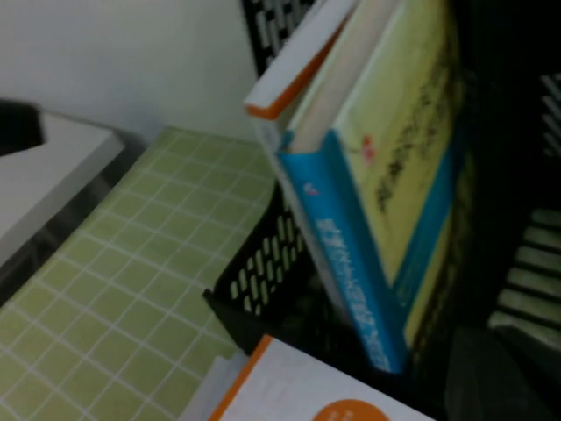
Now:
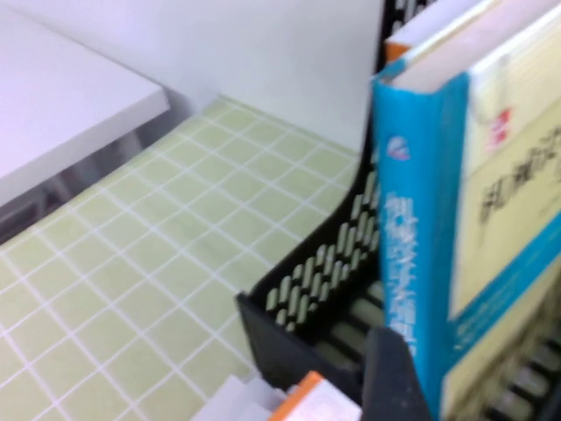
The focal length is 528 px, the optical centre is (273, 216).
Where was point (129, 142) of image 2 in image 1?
[97, 184]
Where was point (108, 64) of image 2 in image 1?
[62, 119]
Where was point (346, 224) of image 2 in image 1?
[281, 217]
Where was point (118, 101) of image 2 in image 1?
[79, 151]
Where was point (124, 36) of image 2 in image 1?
[71, 92]
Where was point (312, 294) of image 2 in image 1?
[269, 278]
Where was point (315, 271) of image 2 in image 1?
[265, 260]
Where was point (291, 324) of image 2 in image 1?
[258, 306]
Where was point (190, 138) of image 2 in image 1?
[149, 170]
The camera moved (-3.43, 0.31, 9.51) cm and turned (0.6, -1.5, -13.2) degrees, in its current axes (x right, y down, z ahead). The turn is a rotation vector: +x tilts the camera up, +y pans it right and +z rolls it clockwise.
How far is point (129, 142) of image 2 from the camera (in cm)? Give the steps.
In image 1: (97, 184)
Lens distortion: small
Without the rotation = (97, 184) rotated by (-0.6, 1.5, 13.2) degrees = (123, 152)
Shift in y = 152 - 142 = 10 px
Pixels from centre = 152 - 216 = -64 px
Depth = (focal length · move down - pixels from centre · move ahead) / shift = (528 · 0.31 - (-64) · 9.51) / 10 = (163.68 - (-608.64)) / 10 = 772.32 / 10 = 77.2 cm
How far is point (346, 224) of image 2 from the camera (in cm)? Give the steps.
In image 1: (281, 217)
Lens distortion: small
Without the rotation = (281, 217) rotated by (-0.6, 1.5, 13.2) degrees = (294, 226)
Shift in x = 294 - 346 = -52 px
Pixels from centre = 294 - 273 = 21 px
Depth = (focal length · move right - pixels from centre · move ahead) / shift = (528 · (-3.43) - 21 · 9.51) / (-52) = (-1811.04 - 199.71) / (-52) = -2010.75 / (-52) = 38.7 cm
